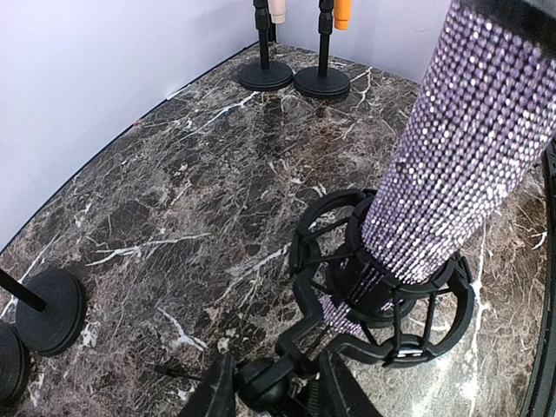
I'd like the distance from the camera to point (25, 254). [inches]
13.3 in
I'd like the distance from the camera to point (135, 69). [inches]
18.4 in
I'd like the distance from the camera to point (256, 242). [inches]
13.3 in
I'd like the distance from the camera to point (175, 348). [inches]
10.6 in
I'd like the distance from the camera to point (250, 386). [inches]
2.9 in
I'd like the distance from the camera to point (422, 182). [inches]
3.4 in
